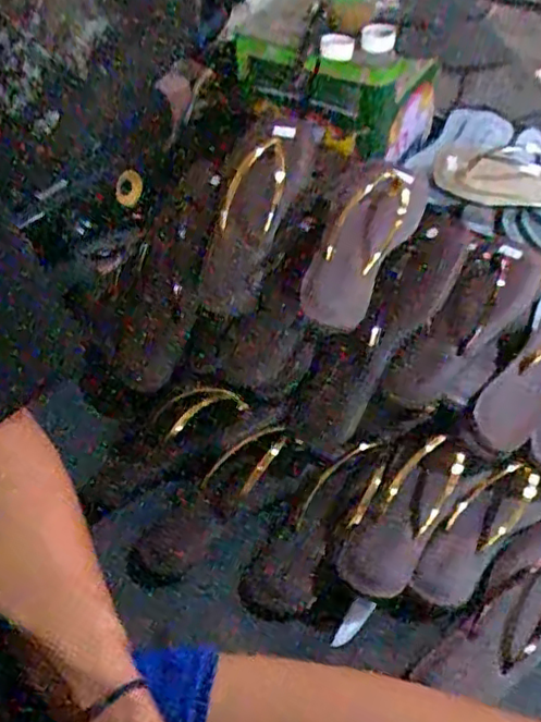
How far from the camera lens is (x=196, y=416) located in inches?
27.28

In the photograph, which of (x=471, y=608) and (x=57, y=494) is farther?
(x=471, y=608)

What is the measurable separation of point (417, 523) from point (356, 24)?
0.674m

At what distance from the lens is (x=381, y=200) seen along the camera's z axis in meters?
0.671

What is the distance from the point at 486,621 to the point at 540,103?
1263mm

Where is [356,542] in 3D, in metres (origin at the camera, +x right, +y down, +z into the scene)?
(0.083, 0.176, 0.636)

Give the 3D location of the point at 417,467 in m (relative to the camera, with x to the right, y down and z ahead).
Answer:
(0.143, 0.104, 0.646)

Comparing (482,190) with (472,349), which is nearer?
(472,349)

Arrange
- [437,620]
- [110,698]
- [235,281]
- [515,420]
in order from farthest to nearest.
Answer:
[235,281] > [515,420] > [437,620] > [110,698]

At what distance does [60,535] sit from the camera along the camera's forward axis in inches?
14.74

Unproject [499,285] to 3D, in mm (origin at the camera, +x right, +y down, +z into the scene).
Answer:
(228, -74, 673)

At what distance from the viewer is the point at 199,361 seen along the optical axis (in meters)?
0.716

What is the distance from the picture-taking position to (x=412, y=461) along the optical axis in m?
0.650

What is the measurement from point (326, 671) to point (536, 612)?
0.267 m

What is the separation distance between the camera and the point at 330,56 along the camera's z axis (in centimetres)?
88.0

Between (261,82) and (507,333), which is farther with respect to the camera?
(261,82)

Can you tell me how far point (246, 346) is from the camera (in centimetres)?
71.1

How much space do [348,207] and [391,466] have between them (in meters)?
0.266

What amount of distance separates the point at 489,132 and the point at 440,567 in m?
0.772

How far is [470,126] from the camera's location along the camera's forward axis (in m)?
1.119

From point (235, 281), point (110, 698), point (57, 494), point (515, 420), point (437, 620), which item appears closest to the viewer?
point (110, 698)

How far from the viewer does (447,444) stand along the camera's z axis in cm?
64.6

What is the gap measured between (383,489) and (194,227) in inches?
13.61
